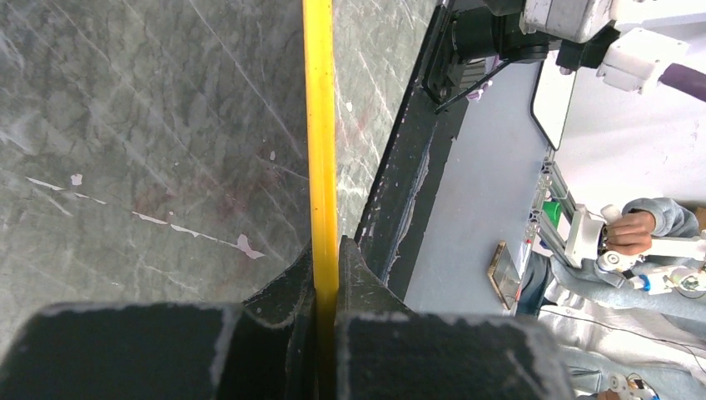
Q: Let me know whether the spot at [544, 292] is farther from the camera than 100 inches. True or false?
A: False
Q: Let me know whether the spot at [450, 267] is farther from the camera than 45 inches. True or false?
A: False
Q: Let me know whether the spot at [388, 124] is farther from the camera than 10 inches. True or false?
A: True
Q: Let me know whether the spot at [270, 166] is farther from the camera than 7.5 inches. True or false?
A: True
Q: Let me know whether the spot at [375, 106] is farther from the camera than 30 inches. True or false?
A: False
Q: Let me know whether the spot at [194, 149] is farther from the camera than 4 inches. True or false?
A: True
